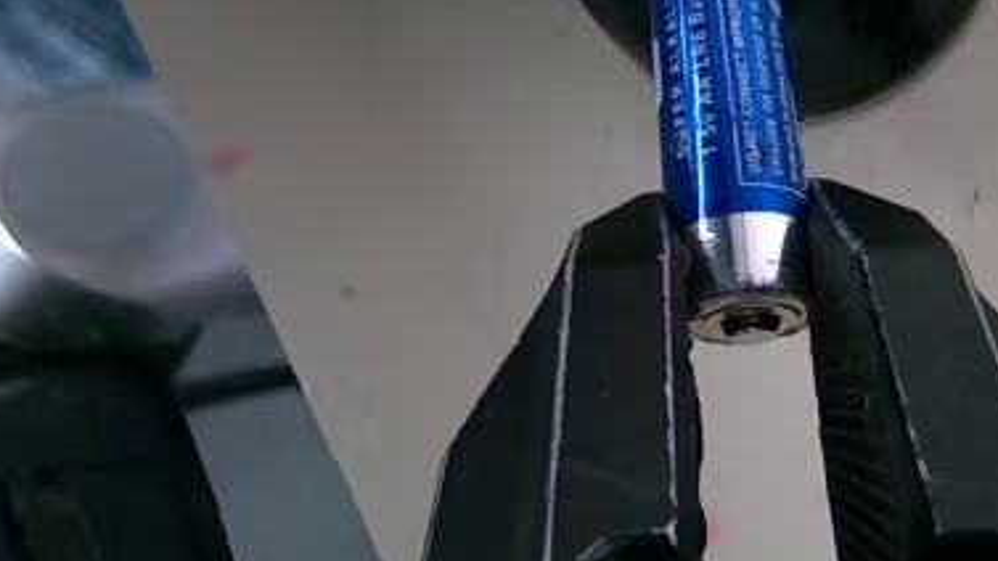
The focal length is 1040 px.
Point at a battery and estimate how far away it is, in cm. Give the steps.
Location: (721, 56)
Edges: (659, 118), (796, 103)
Span in the image = sqrt((796 - 659)^2 + (118 - 103)^2) = 138 px
True span: about 1.4 cm
Distance from the camera = focal length * true span / span in the image = 1040 * 1.4 / 138 = 10.6 cm
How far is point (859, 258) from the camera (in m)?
0.080
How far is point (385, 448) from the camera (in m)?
0.166
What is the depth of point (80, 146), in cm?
33.4
